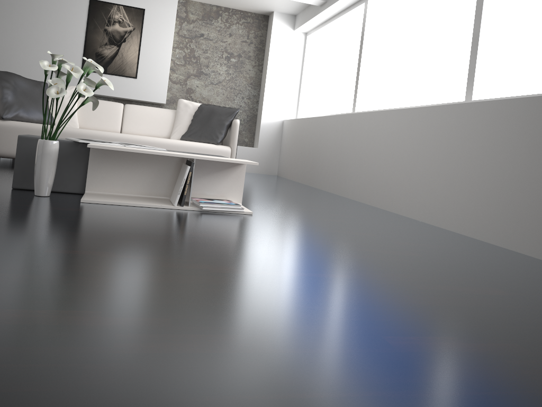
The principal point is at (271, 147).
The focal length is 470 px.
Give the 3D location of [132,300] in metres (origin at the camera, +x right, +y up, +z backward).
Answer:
(-0.34, -0.38, -1.14)

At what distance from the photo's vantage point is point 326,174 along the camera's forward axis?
5328 millimetres

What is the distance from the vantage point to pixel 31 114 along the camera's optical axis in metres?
4.26

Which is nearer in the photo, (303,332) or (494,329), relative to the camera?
(303,332)

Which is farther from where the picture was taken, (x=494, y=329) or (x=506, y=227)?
(x=506, y=227)

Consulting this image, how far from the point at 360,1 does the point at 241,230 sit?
404 cm

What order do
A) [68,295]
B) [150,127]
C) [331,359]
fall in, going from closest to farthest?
[331,359], [68,295], [150,127]

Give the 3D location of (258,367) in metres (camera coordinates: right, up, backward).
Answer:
(-0.02, -0.41, -0.88)

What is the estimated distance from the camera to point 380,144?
420 centimetres

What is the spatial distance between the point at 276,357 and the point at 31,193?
86.3 inches

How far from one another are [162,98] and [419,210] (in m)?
4.37

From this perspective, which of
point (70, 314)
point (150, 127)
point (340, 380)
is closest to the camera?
point (340, 380)

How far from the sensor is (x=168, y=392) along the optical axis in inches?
29.6

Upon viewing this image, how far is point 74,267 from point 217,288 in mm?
424

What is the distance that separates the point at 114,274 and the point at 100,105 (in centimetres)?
384

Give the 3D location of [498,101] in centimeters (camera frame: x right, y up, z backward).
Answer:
(139, 28, -286)

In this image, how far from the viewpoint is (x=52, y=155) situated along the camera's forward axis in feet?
8.39

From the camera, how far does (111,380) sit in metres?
0.77

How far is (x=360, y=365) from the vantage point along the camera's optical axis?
36.7 inches

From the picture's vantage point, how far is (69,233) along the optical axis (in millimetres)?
1761

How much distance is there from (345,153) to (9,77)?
3287mm

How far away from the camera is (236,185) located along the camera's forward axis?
3059 mm

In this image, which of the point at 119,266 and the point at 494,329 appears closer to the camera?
the point at 494,329
